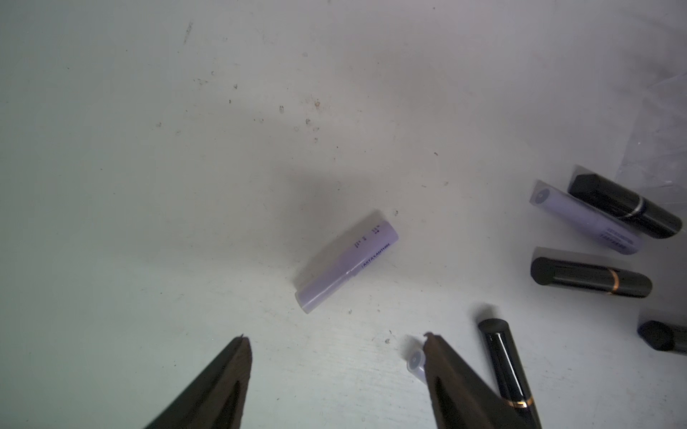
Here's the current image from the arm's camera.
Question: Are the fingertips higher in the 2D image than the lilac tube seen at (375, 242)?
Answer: No

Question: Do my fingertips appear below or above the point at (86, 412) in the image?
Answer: Above

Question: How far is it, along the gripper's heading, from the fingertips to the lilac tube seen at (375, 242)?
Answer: 3.0 in

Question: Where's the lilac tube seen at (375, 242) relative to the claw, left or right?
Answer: Right

